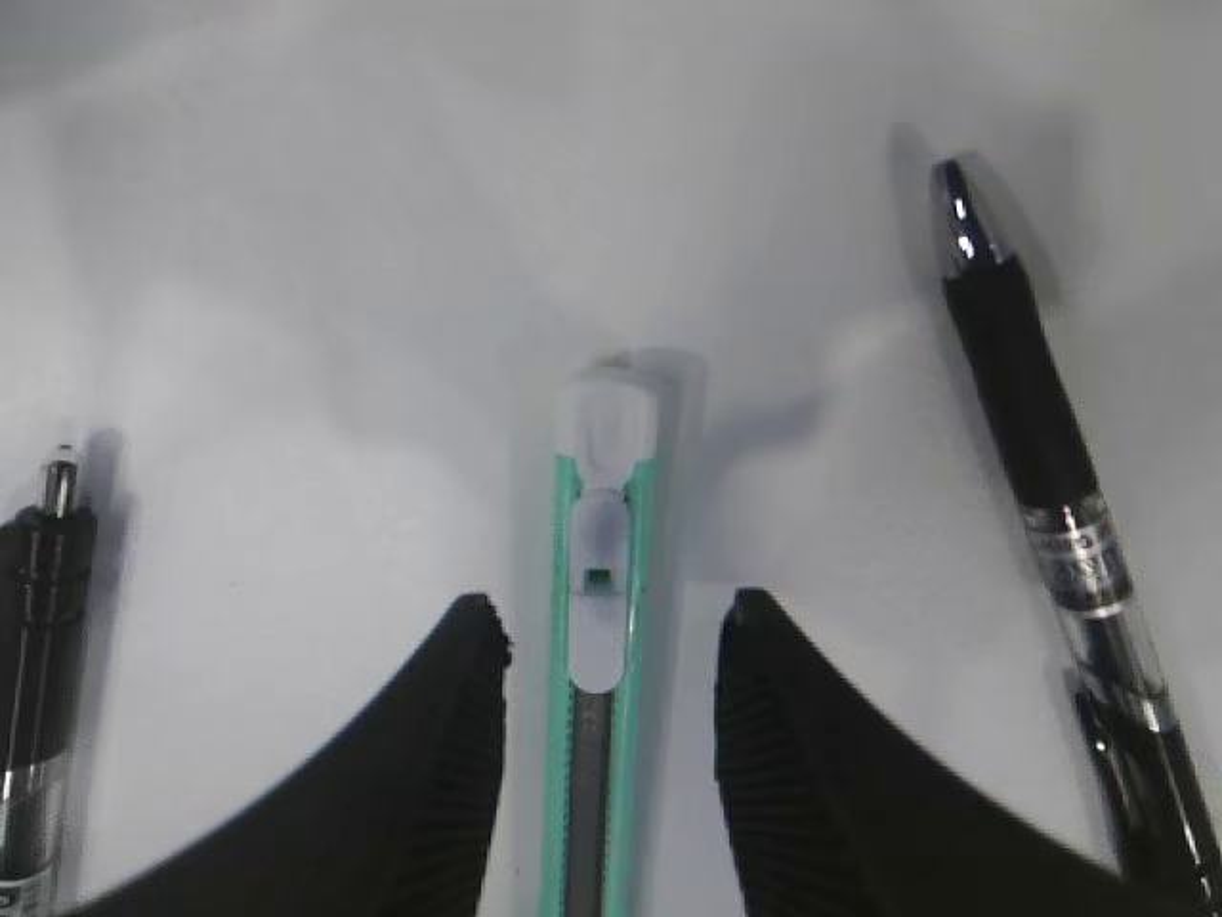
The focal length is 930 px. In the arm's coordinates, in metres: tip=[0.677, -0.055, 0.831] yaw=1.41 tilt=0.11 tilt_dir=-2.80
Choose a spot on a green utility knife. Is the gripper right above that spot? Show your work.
Green utility knife: at (608, 411)
Where the gripper would land: (611, 524)
Gap right in the picture ≈ -0.001 m
Gap up in the picture ≈ 0.016 m
Picture right, in the arm's axes = (cos(yaw), sin(yaw)) = (cos(1.41), sin(1.41)) = (0.160, 0.987)
Picture up, in the arm's axes = (-sin(yaw), cos(yaw)) = (-0.987, 0.160)
Move = gap right × picture right + gap up × picture up = -0.001 × (0.160, 0.987) + 0.016 × (-0.987, 0.160) = (-0.016, 0.002) m
Goal = tip + move = (0.677, -0.055) + (-0.016, 0.002) = (0.661, -0.053) m
Distance to move = √((-0.016)² + 0.002²) = 0.016 m
Lined up (within 0.02 m)? 0.016 < 0.02, so yes
